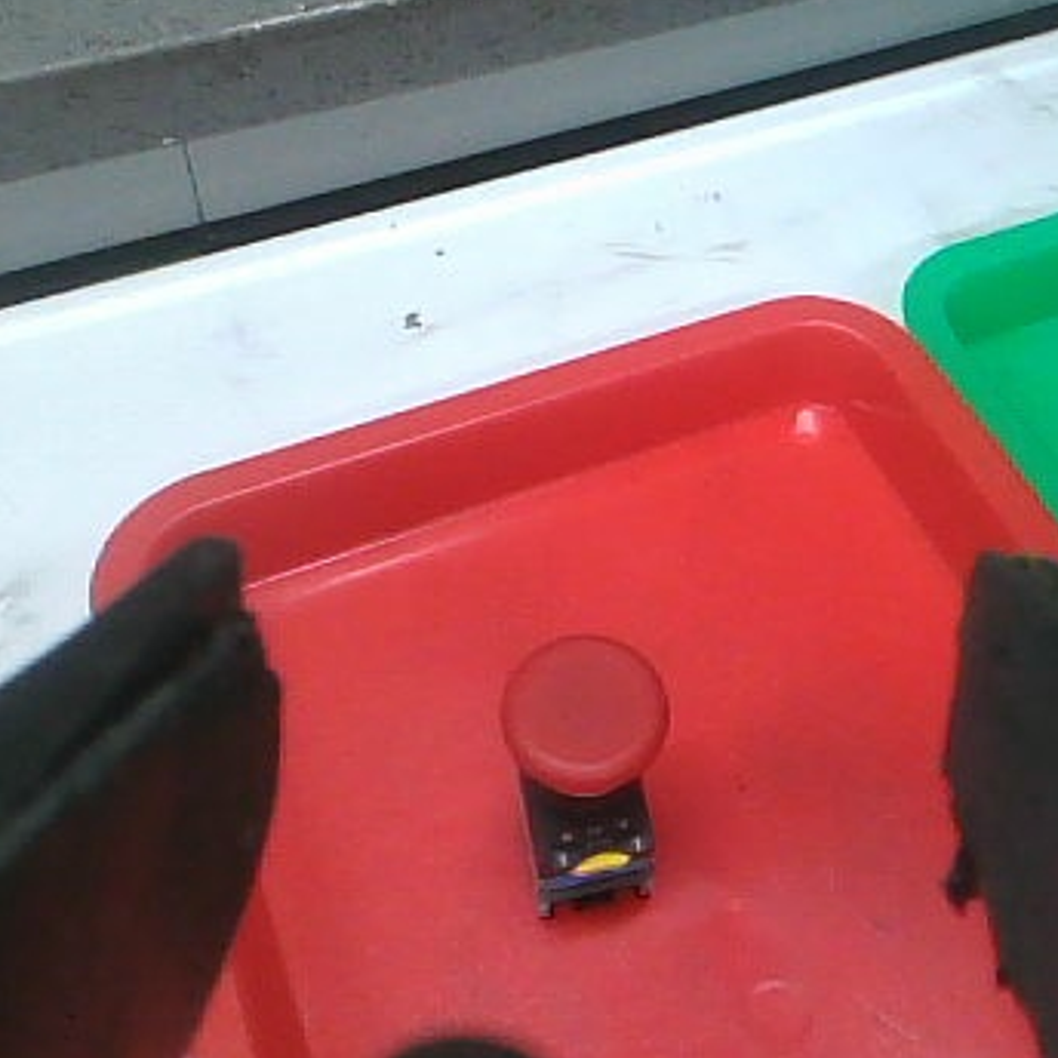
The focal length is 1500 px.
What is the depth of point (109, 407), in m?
0.504
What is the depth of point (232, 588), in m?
0.100
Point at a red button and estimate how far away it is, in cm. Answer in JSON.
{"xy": [585, 711], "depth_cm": 34.2}
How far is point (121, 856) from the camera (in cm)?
8.4
